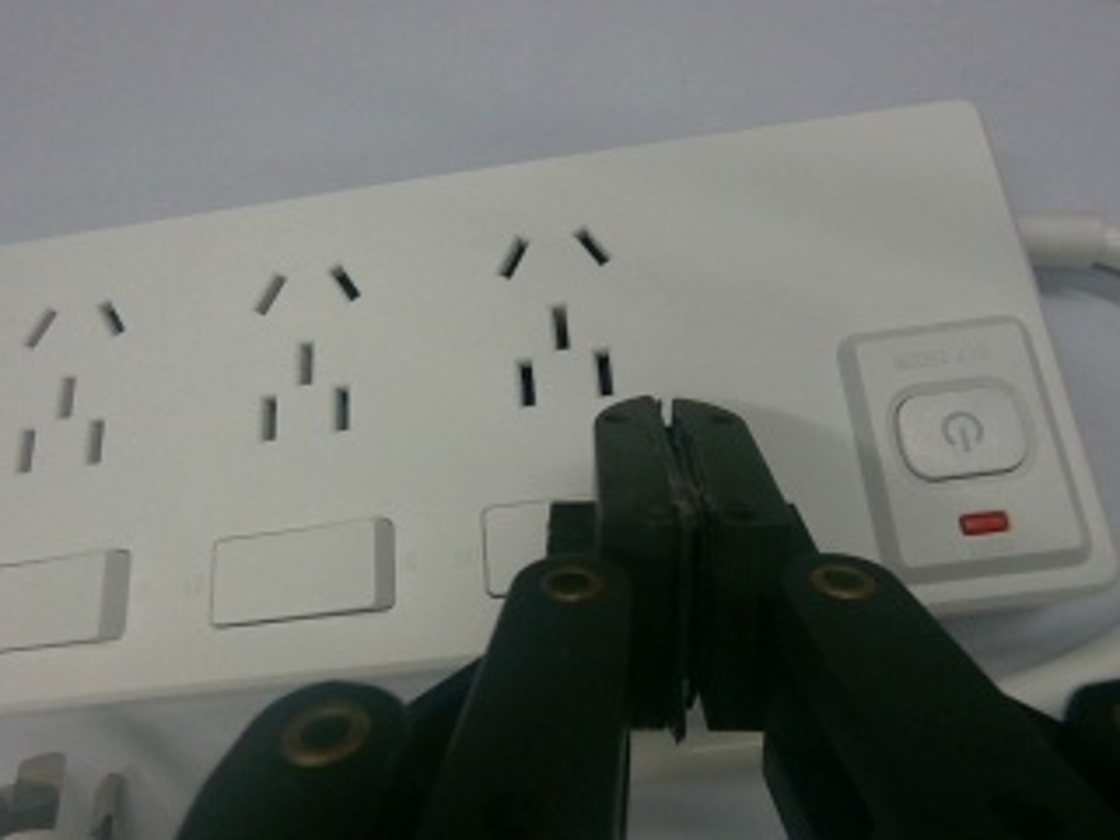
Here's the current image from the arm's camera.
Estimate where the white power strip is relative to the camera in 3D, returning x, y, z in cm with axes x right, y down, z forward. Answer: (-6.2, 0.5, 12.6)
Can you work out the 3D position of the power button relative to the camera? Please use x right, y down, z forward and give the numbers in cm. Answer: (5.3, 0.1, 11.1)
